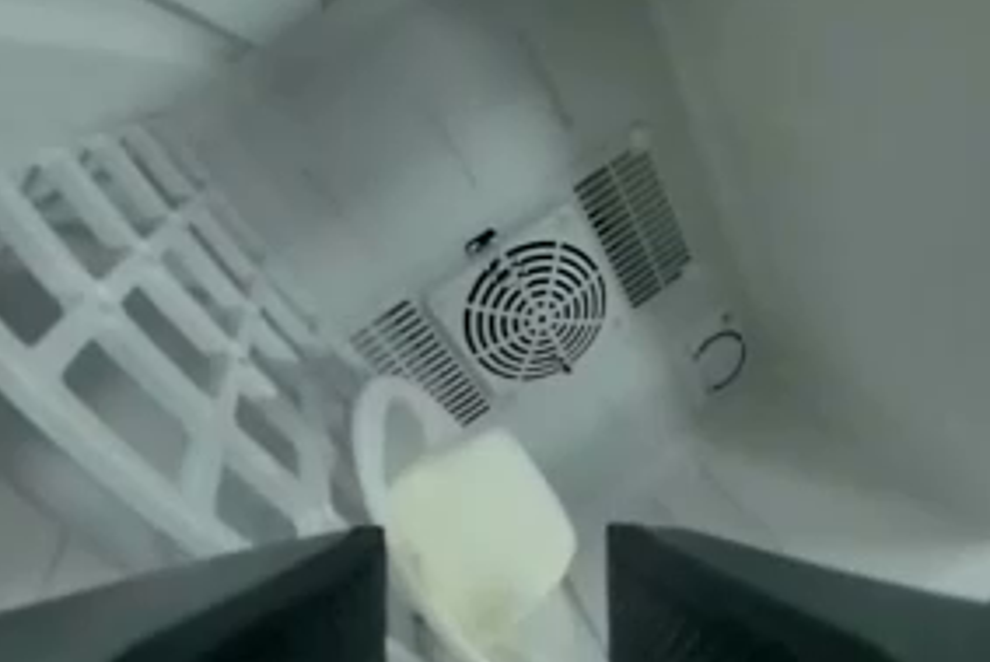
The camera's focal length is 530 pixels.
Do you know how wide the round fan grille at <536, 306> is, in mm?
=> 81 mm
